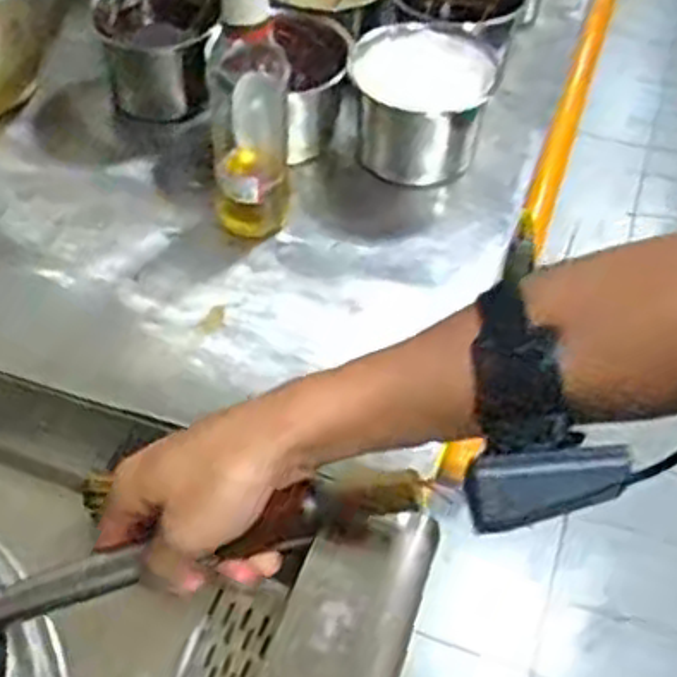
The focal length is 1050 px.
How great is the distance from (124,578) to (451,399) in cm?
19.0

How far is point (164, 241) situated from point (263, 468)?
17.93 inches

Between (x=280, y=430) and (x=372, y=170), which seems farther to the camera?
(x=372, y=170)

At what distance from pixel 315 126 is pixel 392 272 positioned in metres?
0.14

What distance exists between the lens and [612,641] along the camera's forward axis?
4.784 feet

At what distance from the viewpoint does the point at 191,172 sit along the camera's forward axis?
1049mm

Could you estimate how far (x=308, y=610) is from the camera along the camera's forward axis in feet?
2.24

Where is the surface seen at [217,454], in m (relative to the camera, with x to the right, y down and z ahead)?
(-0.054, 0.051, 0.463)

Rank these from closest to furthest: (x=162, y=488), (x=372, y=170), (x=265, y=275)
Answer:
(x=162, y=488)
(x=265, y=275)
(x=372, y=170)

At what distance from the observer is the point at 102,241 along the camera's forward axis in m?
0.90

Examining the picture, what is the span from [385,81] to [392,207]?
12.4 cm

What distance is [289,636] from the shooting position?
67.1 centimetres

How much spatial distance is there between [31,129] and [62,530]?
15.49 inches

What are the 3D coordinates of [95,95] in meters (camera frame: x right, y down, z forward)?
(-0.257, -0.257, 1.091)

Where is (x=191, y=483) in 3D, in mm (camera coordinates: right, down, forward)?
(-65, 64, 459)

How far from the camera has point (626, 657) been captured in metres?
1.45

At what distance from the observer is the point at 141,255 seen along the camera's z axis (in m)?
0.89

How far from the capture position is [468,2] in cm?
100.2

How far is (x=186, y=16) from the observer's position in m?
0.98

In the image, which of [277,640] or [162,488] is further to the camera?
[277,640]

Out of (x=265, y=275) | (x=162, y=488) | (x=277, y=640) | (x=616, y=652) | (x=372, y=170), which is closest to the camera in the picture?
(x=162, y=488)

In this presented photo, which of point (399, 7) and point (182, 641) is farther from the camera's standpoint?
point (399, 7)

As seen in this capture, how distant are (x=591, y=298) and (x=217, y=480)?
180 mm
